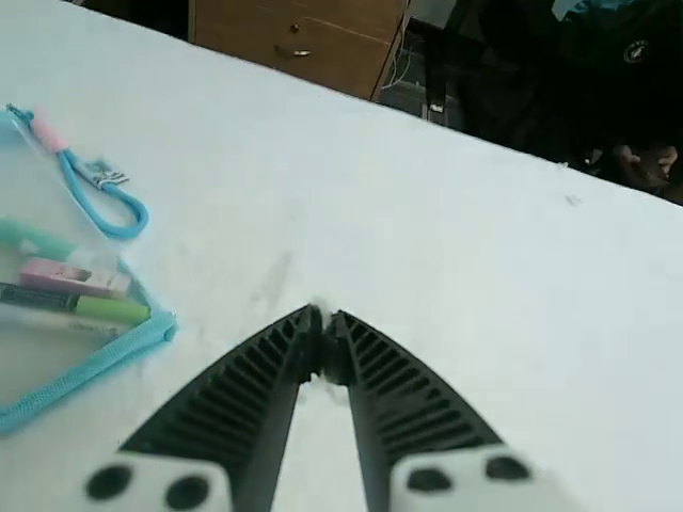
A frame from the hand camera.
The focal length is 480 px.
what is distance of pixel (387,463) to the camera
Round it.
roughly 8 centimetres
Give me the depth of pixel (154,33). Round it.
roughly 48 centimetres
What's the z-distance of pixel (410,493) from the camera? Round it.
roughly 7 centimetres
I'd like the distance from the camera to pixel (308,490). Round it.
roughly 27 centimetres
